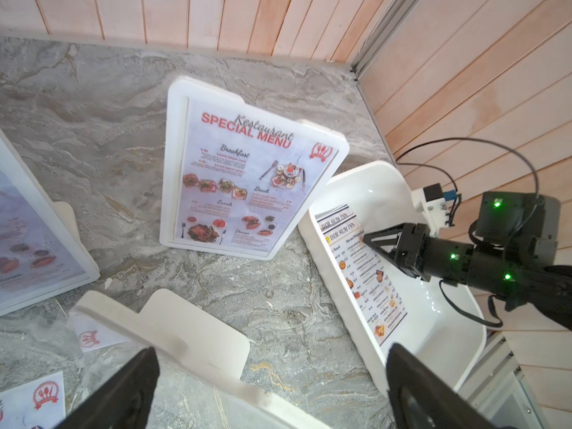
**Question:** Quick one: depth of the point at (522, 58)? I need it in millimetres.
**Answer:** 457 mm.

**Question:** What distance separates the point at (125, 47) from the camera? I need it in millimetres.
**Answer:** 401 mm.

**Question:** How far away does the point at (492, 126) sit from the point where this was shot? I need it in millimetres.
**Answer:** 507 mm.

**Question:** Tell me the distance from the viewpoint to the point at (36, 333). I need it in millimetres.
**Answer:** 240 mm.

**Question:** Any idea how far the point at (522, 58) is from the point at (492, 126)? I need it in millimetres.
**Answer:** 106 mm.

